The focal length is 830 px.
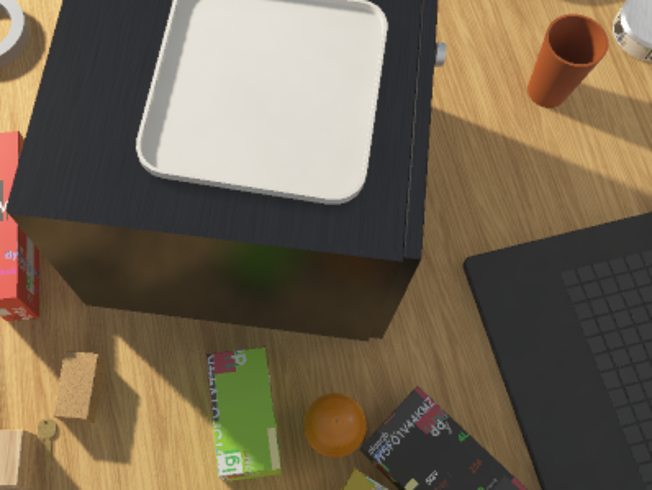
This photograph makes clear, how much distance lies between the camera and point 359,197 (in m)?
0.670

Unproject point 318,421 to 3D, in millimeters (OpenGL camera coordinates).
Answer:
(-8, -174, -838)

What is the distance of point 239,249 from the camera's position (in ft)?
2.204

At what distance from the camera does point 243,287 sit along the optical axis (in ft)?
2.546

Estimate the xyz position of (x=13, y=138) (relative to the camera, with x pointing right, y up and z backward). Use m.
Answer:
(-0.342, 0.116, -0.888)

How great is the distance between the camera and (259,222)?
659mm

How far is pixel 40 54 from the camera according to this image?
3.341 ft

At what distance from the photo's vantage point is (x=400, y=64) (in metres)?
0.712

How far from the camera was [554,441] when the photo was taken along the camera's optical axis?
88.6 cm

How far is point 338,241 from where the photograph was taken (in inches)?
25.87

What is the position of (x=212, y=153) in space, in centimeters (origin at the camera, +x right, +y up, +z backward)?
(-9.3, 7.5, -67.3)

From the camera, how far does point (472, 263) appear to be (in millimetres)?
944
